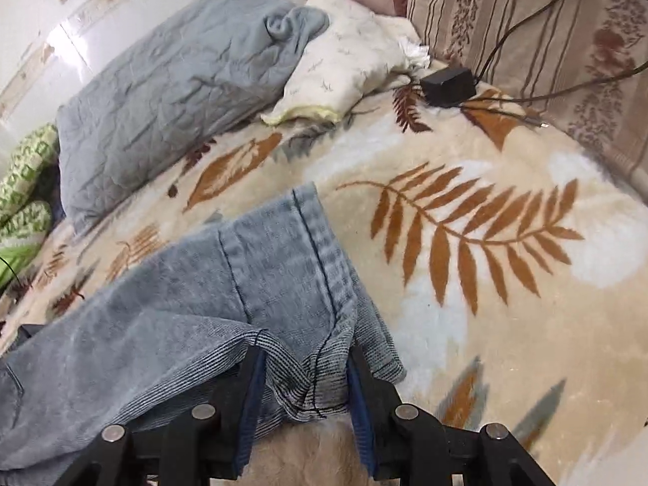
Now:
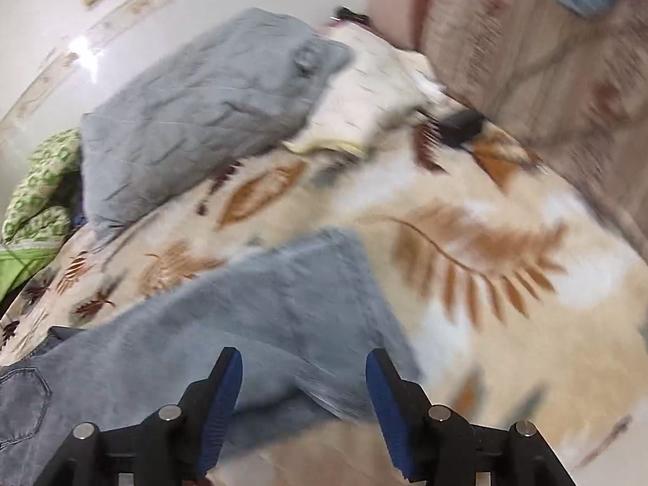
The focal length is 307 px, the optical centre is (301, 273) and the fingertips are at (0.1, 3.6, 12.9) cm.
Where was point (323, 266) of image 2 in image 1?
[274, 229]
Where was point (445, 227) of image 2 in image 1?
[434, 190]
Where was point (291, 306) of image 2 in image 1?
[236, 278]
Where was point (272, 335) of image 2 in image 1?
[217, 314]
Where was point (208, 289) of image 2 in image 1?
[155, 267]
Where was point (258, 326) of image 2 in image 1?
[204, 304]
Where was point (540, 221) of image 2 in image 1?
[547, 180]
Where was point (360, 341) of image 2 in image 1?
[317, 318]
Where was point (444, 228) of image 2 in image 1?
[432, 191]
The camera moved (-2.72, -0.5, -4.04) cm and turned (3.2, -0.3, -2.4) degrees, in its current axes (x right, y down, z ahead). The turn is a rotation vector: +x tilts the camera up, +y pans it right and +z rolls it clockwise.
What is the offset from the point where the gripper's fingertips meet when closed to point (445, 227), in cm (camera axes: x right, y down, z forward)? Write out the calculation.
Same point in image 1: (434, 190)
Lens distortion: too large to triangulate
Depth ≈ 25.3 cm
Right of the camera ≈ 13.1 cm
Down from the camera ≈ -4.2 cm
Offset = (right, down, depth) − fingertips = (13.1, -4.2, 25.3) − (0.1, 3.6, 12.9) = (13.0, -7.8, 12.4) cm
Would the fingertips close on that exact spot? no
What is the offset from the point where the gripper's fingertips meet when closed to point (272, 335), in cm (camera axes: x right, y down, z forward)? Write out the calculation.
Same point in image 1: (217, 314)
Lens distortion: small
Without the rotation = (217, 314) rotated by (-3.2, 0.3, 2.4) degrees = (216, 328)
Disparity in x = 216 − 272 = -56 px
Pixels from centre = 216 − 301 = -85 px
Depth = (focal length × move right − pixels from centre × move ahead) / disparity = (307 × (-2.72) − (-85) × (-4.04)) / (-56) = (-835.04 − 343.4) / (-56) = -1178.44 / (-56) = 21.0 cm
Right of the camera = (x − centre x) × depth / focal length = (272 − 301) × 21.0 / 307 = -2.0 cm
Down from the camera = (y − centre y) × depth / focal length = (335 − 273) × 21.0 / 307 = 4.2 cm
Offset = (right, down, depth) − fingertips = (-2.0, 4.2, 21.0) − (0.1, 3.6, 12.9) = (-2.1, 0.6, 8.1) cm
Would the fingertips close on that exact spot? no
